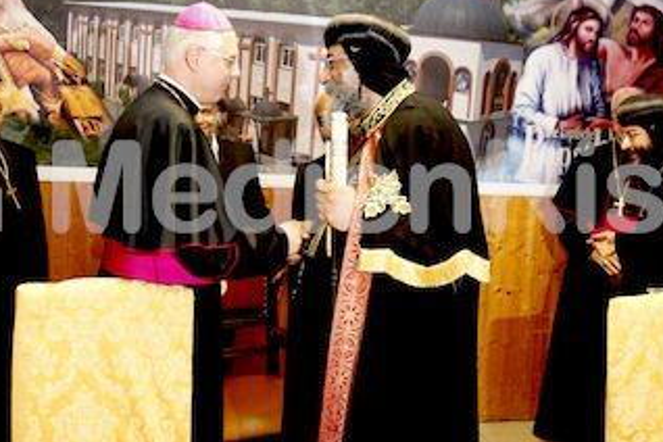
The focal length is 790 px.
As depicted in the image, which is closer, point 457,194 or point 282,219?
point 457,194

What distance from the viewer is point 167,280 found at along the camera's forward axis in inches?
98.0

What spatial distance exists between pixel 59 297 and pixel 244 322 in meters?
1.55

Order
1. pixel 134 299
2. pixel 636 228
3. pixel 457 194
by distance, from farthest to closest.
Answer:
pixel 636 228 > pixel 457 194 > pixel 134 299

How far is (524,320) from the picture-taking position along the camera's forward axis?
4.27m

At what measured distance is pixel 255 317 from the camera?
3.39m

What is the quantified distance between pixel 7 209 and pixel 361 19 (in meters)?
1.53

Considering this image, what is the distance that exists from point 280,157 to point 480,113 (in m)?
1.09

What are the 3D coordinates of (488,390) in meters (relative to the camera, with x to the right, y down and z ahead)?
(0.85, 0.92, 4.27)

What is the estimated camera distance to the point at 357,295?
255 cm

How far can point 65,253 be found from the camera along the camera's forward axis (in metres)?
3.83

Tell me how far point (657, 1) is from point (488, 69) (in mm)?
1055

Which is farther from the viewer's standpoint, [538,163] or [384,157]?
[538,163]

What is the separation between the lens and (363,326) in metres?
2.54

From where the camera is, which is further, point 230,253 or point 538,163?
point 538,163

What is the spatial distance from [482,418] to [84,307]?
9.64 feet

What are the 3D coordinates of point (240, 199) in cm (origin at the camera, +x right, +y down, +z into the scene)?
(-42, -10, 365)

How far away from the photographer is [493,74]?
4117 mm

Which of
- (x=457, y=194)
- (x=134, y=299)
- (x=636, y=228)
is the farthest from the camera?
(x=636, y=228)

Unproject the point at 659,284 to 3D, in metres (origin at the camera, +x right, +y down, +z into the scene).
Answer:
(1.47, 0.28, 3.50)

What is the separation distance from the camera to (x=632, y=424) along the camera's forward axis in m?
2.00

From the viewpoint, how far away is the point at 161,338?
1.91 m

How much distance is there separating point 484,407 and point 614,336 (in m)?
2.39
